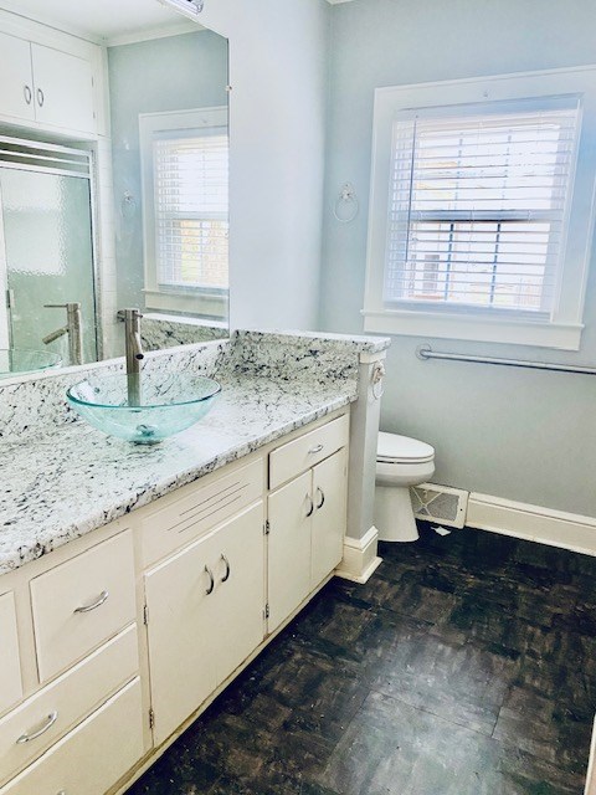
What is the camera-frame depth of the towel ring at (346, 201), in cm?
305.1
